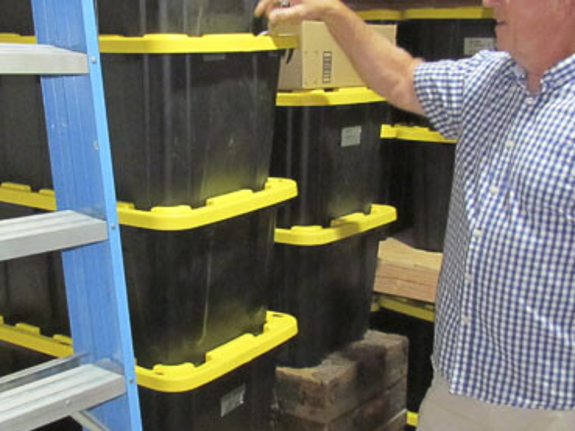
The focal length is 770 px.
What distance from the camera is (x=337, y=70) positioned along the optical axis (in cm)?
191

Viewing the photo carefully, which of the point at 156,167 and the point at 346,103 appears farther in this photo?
the point at 346,103

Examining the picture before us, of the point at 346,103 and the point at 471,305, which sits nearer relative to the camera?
the point at 471,305

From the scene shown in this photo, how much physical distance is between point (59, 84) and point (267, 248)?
632 millimetres

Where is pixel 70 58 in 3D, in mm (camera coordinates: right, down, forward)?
(-327, -237, 1148)

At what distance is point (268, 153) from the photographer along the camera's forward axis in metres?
1.67

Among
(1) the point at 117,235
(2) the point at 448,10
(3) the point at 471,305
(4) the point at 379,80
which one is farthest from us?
(2) the point at 448,10

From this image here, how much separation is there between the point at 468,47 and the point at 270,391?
3.58ft

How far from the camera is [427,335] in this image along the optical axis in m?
2.32

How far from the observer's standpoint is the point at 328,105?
188 centimetres

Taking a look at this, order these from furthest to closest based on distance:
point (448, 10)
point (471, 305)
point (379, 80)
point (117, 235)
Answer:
point (448, 10) → point (379, 80) → point (471, 305) → point (117, 235)

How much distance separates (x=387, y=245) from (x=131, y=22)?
1.25 m

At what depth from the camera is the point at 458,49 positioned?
218cm

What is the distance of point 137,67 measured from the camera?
4.54 ft

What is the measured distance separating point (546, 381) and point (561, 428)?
0.09m

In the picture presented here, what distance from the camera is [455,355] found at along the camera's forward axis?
1.52 m

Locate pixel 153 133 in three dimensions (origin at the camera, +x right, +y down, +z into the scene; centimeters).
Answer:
(-25, -15, 140)

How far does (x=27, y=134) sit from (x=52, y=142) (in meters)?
0.33

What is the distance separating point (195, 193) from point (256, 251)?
0.25m

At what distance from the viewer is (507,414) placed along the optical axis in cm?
148

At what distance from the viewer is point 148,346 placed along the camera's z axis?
149 cm

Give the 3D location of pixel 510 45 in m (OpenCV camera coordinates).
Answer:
(0.41, -0.32, 1.48)

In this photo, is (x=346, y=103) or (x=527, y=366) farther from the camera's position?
(x=346, y=103)
